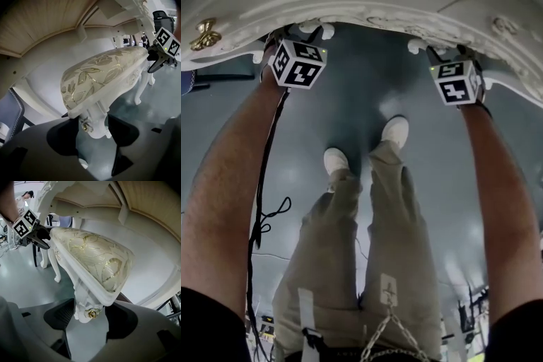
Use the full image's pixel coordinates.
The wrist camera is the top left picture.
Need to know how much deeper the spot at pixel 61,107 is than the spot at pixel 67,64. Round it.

Something like 7 cm.

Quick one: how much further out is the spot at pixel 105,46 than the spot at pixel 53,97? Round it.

It's 9 cm farther away.

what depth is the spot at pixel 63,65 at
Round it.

34 cm, roughly.

